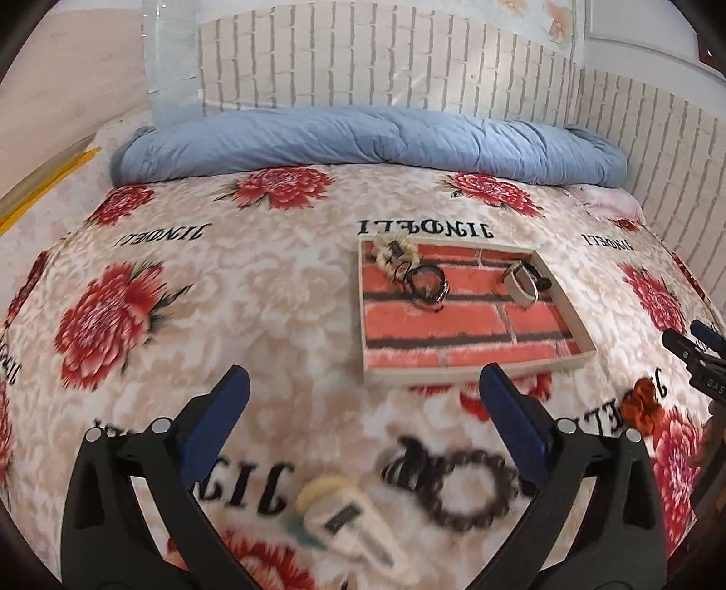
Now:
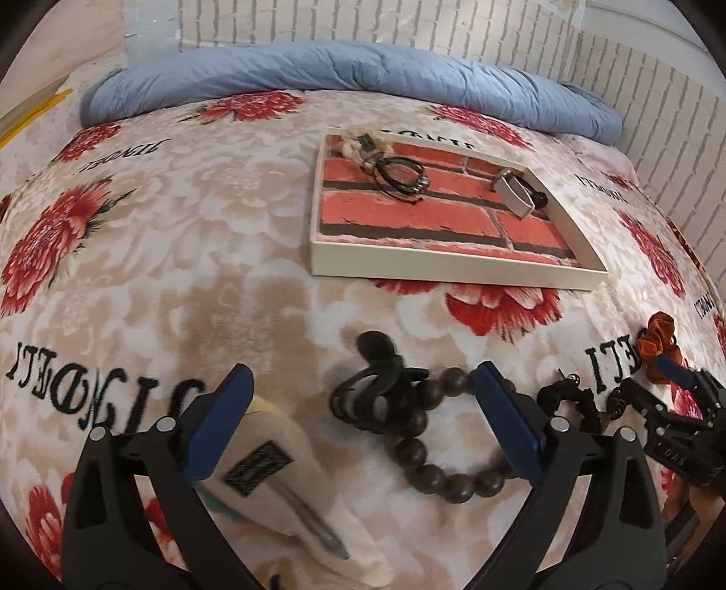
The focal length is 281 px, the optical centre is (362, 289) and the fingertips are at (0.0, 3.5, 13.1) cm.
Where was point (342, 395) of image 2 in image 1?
[389, 471]
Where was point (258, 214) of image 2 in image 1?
[313, 329]
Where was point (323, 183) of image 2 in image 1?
[363, 296]
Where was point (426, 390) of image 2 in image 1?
[442, 467]
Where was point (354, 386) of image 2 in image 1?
[397, 466]
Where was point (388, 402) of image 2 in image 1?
[417, 477]
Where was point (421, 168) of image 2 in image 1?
[443, 273]
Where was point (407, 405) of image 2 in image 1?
[430, 476]
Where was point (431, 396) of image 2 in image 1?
[445, 470]
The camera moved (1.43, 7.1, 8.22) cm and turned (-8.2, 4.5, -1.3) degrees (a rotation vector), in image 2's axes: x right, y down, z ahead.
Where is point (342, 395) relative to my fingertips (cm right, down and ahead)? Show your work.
Match in image 1: (389, 471)
Lens distortion: too large to triangulate
Depth: about 14.3 cm
Right of the camera: about -1.1 cm
Down from the camera: about 5.7 cm
From the fingertips = (right, down, depth) - fingertips = (-1.1, 5.7, 14.3) - (0.0, 3.5, 13.1) = (-1.1, 2.2, 1.2) cm
Between the fingers? no
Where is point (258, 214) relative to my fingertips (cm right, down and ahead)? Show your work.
Match in image 1: (313, 329)
Lens distortion: too large to triangulate
Depth: about 25.1 cm
Right of the camera: about -10.1 cm
Down from the camera: about -7.1 cm
From the fingertips = (right, down, depth) - fingertips = (-10.1, -7.1, 25.1) - (0.0, 3.5, 13.1) = (-10.1, -10.6, 12.0) cm
Between the fingers? no
